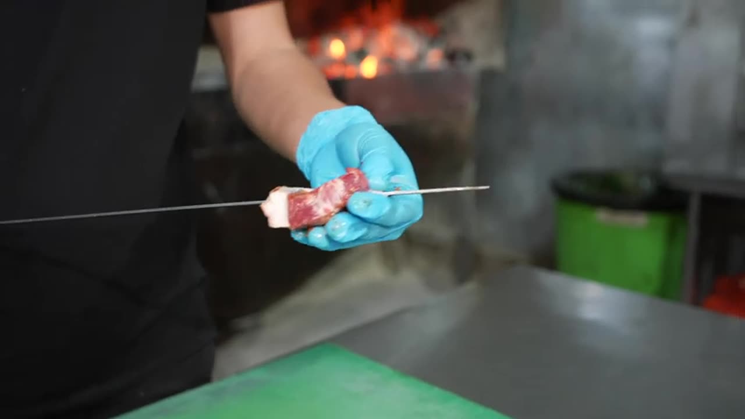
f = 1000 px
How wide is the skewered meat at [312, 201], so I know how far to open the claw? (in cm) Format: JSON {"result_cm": 3}
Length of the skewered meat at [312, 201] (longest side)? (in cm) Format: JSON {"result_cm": 10}
